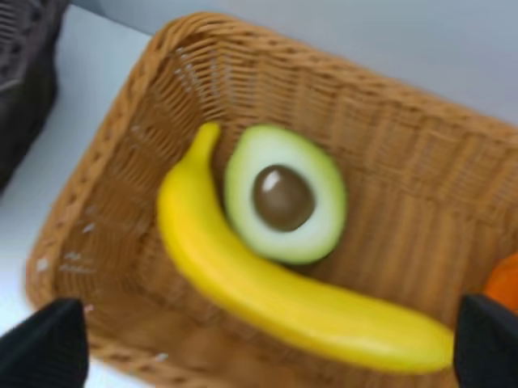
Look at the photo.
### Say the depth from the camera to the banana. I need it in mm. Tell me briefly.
Approximately 254 mm.

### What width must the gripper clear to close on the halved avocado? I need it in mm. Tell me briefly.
roughly 76 mm

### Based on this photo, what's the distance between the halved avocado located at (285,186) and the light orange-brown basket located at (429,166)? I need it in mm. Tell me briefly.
~106 mm

